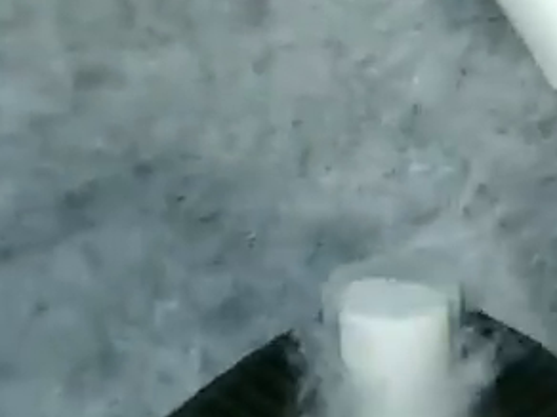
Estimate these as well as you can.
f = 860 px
Between the point at [100, 277] and the point at [523, 29], the one more in the foreground is the point at [523, 29].
The estimated depth of the point at [456, 105] from the camera is 107 mm.
As the crow flies, the point at [100, 277] to the point at [523, 29] is 68 mm.
The point at [550, 109] has a depth from the camera of 105 mm.
Measured in 3D, the distance from the point at [262, 103] to the point at [456, 105] is 25 mm.
Along the camera's viewing axis, the point at [454, 86] is 106 mm out.
